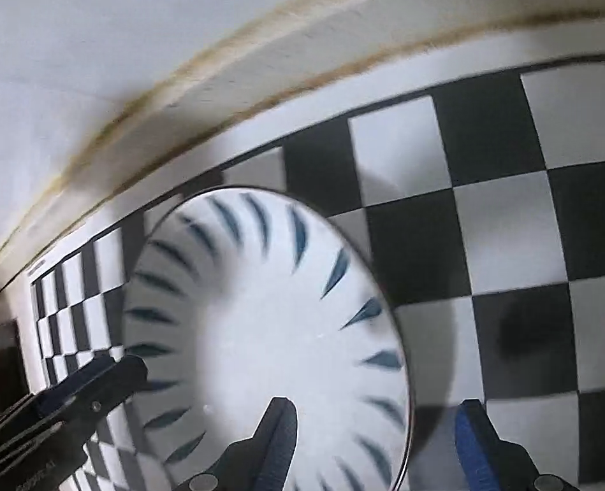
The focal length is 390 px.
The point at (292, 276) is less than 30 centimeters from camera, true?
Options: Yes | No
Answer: Yes
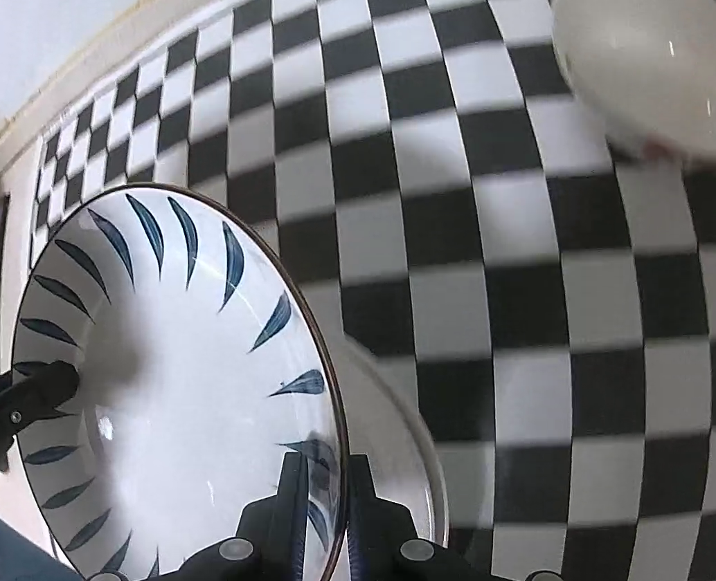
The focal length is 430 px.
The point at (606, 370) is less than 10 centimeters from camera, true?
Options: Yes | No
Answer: No
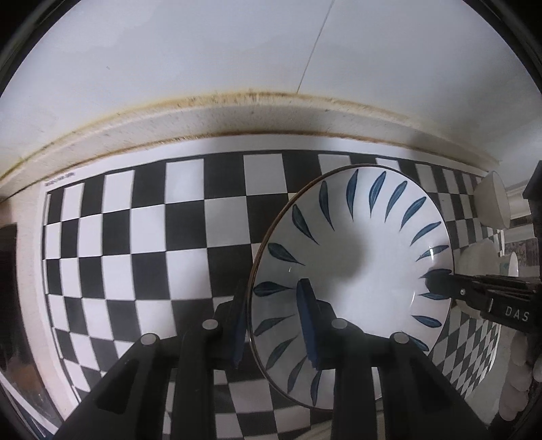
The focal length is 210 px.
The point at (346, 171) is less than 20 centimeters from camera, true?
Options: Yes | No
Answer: Yes
